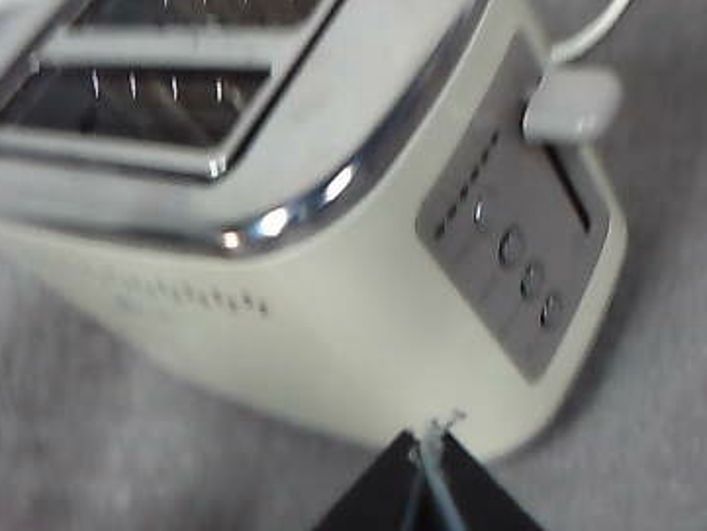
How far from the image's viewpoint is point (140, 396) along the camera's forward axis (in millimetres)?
514

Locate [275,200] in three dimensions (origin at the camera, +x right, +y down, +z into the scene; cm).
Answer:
(-2.2, -1.8, 25.3)

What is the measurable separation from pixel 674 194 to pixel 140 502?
310mm

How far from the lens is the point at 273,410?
42.2cm

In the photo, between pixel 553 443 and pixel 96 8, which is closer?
pixel 553 443

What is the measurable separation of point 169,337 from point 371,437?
10.0cm

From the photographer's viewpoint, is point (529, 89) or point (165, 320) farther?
point (165, 320)

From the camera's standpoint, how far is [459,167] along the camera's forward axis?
27.3cm

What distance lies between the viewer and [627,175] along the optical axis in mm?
428

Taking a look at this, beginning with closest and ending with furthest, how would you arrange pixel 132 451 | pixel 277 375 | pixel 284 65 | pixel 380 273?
pixel 380 273 → pixel 284 65 → pixel 277 375 → pixel 132 451

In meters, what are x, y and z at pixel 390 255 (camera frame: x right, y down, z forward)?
(0.011, -0.003, 0.262)

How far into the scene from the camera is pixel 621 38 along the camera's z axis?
0.487 meters

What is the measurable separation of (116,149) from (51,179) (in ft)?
0.091

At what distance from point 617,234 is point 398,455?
0.273 metres

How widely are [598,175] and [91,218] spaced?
0.622 ft

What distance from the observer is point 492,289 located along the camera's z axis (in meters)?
0.296

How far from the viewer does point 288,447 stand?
43.9 cm

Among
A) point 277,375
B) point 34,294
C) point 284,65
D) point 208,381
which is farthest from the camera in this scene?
point 34,294

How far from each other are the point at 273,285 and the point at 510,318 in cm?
9.1

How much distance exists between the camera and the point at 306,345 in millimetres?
296

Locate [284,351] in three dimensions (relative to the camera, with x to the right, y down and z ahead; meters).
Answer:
(-0.024, 0.030, 0.312)

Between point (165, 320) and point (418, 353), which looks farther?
point (165, 320)

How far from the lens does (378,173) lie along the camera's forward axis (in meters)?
0.251
